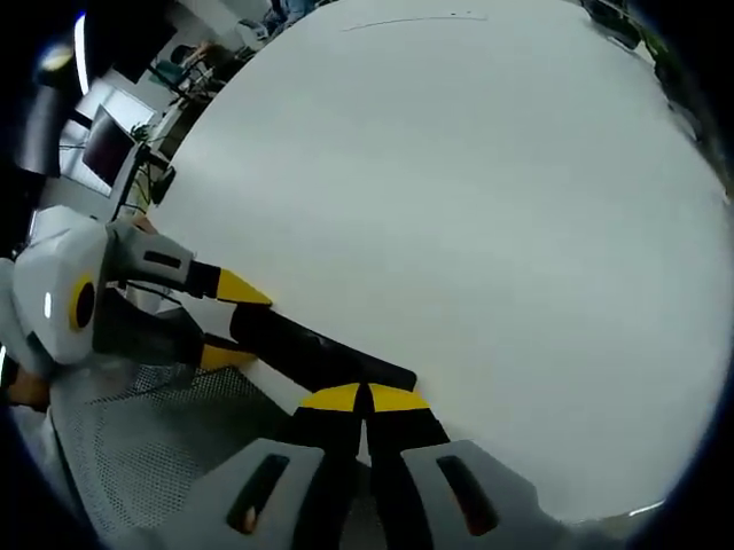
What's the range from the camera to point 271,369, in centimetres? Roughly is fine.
About 17 cm.
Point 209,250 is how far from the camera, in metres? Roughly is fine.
Its depth is about 0.24 m.
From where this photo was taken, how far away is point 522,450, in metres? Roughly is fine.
0.09 m from the camera.
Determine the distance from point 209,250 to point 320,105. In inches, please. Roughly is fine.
Roughly 8 in.
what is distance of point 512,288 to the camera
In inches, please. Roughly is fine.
I'd estimate 5 in.
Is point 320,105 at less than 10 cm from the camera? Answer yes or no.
no
